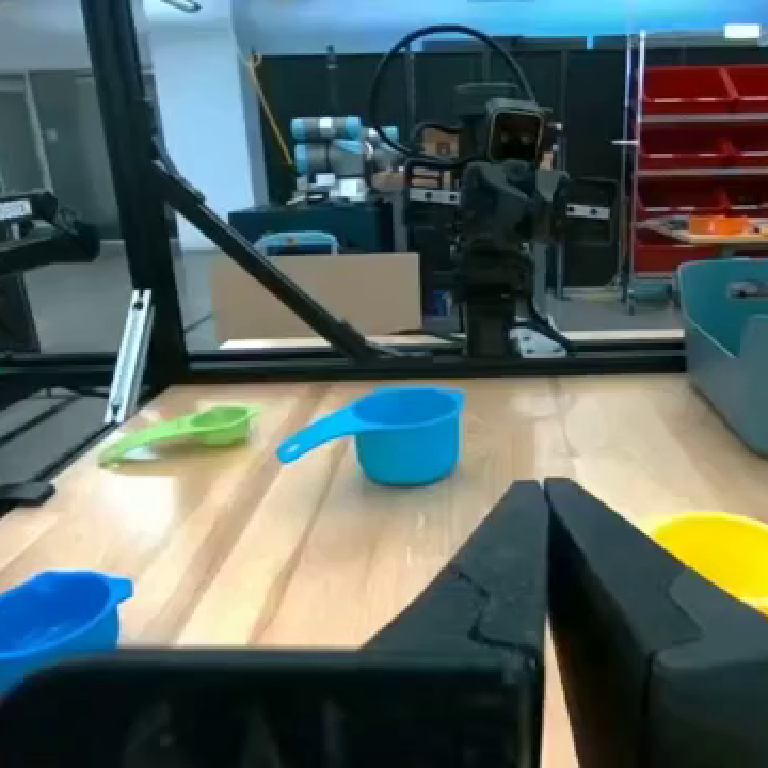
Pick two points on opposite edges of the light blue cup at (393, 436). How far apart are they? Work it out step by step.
Physical size ~ 12.3 cm
Edge pixels: (291, 436), (459, 436)
Size in pixels = 459 - 291 = 168 px
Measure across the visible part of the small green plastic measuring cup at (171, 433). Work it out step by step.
Physical size ~ 11.5 cm
Edge pixels: (115, 442), (250, 421)
Size in pixels = sqrt((250 - 115)**2 + (442 - 421)**2) = 137 px
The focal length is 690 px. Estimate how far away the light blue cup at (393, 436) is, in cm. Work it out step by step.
Distance = focal length * physical size / size in pixels = 690 * 12.3 / 168 = 50.5 cm
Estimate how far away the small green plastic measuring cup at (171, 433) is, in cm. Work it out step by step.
Distance = focal length * physical size / size in pixels = 690 * 11.5 / 137 = 57.9 cm
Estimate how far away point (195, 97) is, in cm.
451.8
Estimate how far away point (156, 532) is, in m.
0.47
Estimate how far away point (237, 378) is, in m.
0.76
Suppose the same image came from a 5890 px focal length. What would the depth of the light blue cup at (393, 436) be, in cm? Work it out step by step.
Distance = focal length * physical size / size in pixels = 5890 * 12.3 / 168 = 431.2 cm
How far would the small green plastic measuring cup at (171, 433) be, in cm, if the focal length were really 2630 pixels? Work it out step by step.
Distance = focal length * physical size / size in pixels = 2630 * 11.5 / 137 = 220.8 cm
